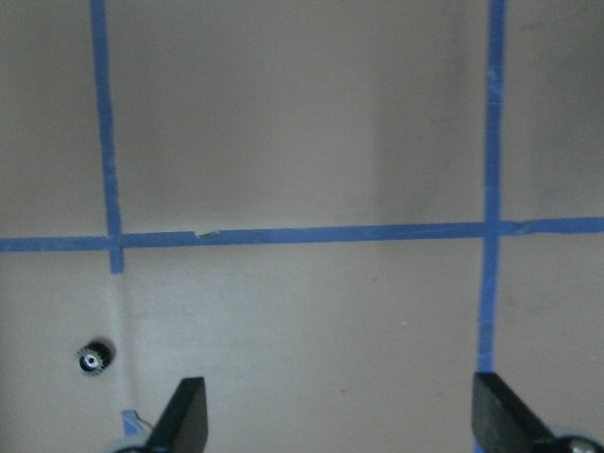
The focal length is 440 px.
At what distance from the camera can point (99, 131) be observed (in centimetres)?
28.4

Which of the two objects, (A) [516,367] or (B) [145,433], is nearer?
(A) [516,367]

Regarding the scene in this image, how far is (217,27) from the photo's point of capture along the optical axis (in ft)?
0.885

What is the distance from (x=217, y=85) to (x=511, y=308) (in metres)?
0.237

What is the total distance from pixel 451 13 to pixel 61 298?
31.6cm

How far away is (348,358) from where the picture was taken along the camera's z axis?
29.6 centimetres

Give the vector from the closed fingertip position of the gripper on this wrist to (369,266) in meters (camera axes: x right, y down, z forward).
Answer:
(0.030, -0.032, 0.126)

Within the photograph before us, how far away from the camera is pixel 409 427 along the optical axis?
0.987ft

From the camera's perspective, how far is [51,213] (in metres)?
0.295

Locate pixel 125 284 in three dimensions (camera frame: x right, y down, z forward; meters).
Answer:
(-0.124, 0.042, 0.299)

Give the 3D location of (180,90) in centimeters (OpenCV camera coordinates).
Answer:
(-8.1, -8.5, 27.7)

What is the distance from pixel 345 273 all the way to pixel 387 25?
15.6 centimetres

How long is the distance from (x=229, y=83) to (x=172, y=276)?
13.3 cm

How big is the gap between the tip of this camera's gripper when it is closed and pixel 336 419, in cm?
16.3

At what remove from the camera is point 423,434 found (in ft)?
0.987

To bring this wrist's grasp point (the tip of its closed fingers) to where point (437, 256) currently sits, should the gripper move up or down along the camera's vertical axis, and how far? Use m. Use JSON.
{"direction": "up", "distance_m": 0.039}

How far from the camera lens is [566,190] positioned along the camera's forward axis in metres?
0.270

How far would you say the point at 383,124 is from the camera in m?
0.272

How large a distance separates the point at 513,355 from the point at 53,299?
31.6 cm

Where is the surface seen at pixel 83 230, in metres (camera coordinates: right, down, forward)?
(-0.152, 0.005, 0.295)

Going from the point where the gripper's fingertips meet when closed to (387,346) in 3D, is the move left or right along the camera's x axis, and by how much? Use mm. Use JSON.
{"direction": "right", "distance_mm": 43}

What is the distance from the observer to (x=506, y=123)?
0.267 metres

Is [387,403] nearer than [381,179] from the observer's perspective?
No

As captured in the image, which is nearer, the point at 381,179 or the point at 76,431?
the point at 381,179

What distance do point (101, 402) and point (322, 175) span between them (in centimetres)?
22.7
